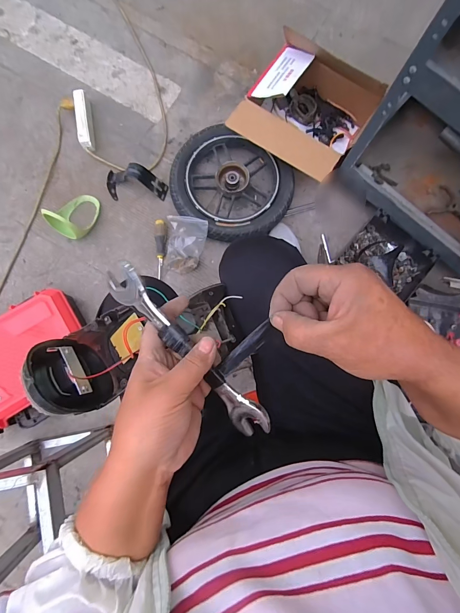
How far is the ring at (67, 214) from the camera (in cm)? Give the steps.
Edges: (45, 221), (100, 203)
Real size parallel to the image plane ~ 16.8 cm
Apparent size = sqrt((100 - 45)**2 + (221 - 203)**2) = 58 px
Focal length ~ 300 px
Distance from the camera = focal length * real size / apparent size = 300 * 16.8 / 58 = 86.9 cm
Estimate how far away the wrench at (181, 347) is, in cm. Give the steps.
Edges: (121, 270), (269, 431)
Real size parallel to the image plane ~ 20.0 cm
Apparent size = sqrt((269 - 121)**2 + (431 - 270)**2) = 219 px
Distance from the camera = focal length * real size / apparent size = 300 * 20.0 / 219 = 27.4 cm
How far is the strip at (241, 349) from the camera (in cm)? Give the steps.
Edges: (221, 373), (270, 325)
Real size parallel to the image plane ~ 6.1 cm
Apparent size = sqrt((270 - 221)**2 + (373 - 325)**2) = 69 px
Distance from the camera = focal length * real size / apparent size = 300 * 6.1 / 69 = 26.5 cm
